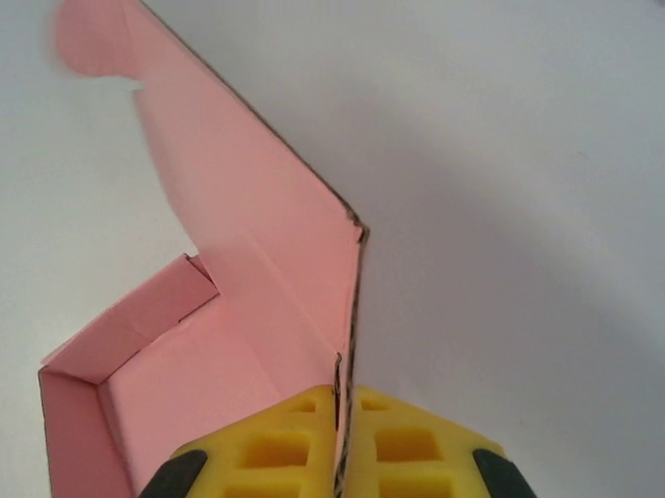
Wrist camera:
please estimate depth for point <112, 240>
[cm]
28.7 cm.
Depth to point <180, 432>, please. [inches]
9.1 in.
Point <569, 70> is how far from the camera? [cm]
33.6 cm.
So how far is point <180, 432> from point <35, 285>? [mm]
147 mm.
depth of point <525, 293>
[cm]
26.2 cm.
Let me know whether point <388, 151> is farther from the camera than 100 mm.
Yep.
